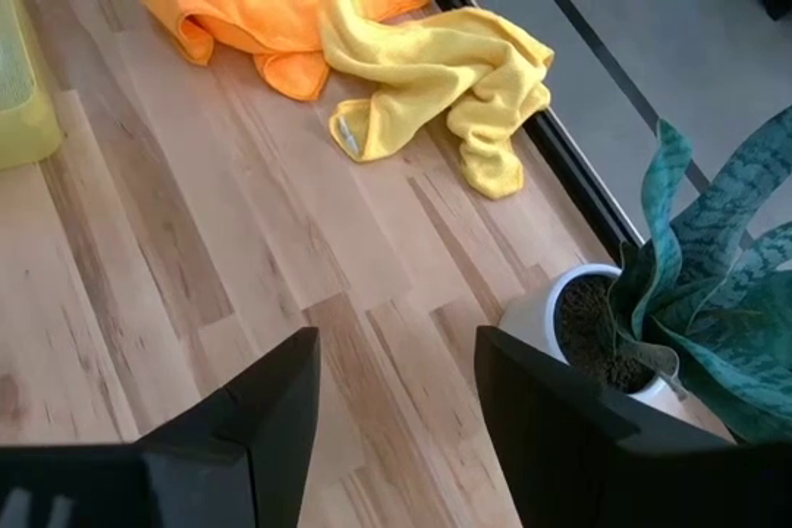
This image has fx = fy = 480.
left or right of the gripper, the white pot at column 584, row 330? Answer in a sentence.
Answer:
Horizontally, the white pot at column 584, row 330 is offset from the gripper to the right.
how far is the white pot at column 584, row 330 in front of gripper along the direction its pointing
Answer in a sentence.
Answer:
Looking down the gripper's axis, the fingertips are behind the white pot at column 584, row 330 by 7.5 in.
